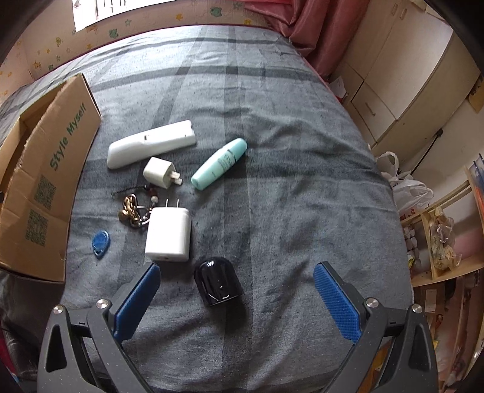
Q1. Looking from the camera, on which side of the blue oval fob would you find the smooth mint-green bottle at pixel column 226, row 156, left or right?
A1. right

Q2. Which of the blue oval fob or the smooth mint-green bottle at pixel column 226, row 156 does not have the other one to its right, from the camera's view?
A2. the smooth mint-green bottle

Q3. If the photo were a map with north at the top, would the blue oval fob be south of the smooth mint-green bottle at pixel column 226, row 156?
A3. yes

